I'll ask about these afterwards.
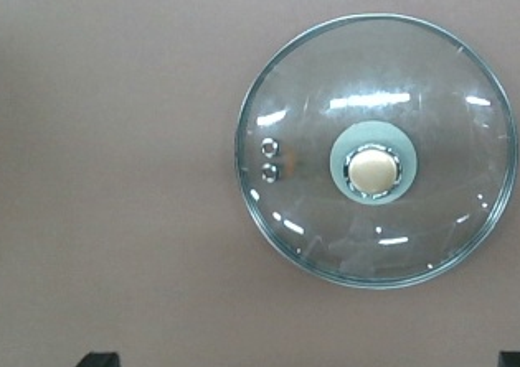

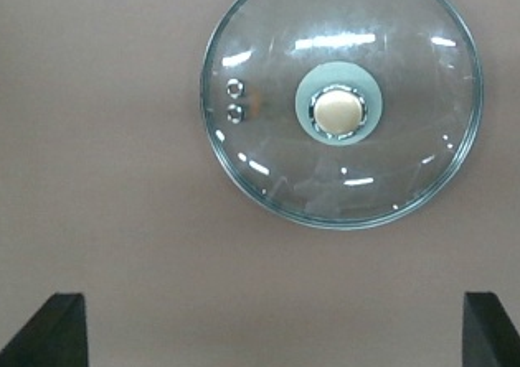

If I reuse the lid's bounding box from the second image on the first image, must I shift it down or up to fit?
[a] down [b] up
[a]
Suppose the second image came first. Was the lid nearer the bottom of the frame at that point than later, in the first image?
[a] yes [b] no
[b]
